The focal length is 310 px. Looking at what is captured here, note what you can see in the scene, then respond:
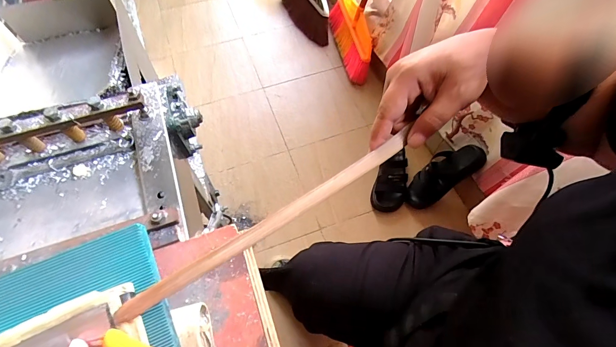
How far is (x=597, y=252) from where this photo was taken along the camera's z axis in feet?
0.588

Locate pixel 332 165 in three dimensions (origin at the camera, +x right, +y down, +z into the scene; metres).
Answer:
(0.089, -0.029, 1.142)

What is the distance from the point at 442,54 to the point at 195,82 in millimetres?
1248

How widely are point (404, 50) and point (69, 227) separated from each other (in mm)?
1027

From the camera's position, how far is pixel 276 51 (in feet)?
4.448

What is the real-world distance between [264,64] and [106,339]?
1.261 m

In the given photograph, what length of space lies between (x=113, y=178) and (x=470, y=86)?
0.405 m

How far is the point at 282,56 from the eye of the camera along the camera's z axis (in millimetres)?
1351

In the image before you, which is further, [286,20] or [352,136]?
[286,20]

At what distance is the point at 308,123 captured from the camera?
119.2 cm

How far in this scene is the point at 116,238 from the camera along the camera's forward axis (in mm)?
263

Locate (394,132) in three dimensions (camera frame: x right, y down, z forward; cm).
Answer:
(8.0, -3.8, 29.2)

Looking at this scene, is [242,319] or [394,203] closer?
[242,319]

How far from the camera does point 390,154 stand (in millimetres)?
280

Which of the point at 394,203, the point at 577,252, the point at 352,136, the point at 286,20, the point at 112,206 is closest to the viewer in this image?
the point at 577,252

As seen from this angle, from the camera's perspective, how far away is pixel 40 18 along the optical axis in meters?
0.582

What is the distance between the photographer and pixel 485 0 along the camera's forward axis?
31.08 inches

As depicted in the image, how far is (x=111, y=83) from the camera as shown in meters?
0.474

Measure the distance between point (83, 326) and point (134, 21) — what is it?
4.026ft

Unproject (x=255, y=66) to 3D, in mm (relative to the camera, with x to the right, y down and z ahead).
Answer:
(-222, -451, 1328)

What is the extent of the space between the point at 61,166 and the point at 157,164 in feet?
0.417

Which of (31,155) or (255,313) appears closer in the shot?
(255,313)

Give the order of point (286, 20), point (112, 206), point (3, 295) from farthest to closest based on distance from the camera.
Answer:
point (286, 20)
point (112, 206)
point (3, 295)
